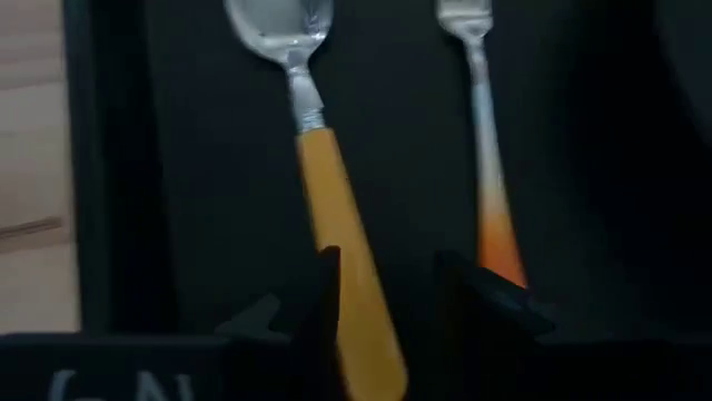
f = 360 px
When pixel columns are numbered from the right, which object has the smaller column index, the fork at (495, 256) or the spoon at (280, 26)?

the fork

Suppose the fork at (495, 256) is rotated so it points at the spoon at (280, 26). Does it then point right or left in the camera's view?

left

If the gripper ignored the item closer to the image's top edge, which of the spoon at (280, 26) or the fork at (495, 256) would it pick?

the fork

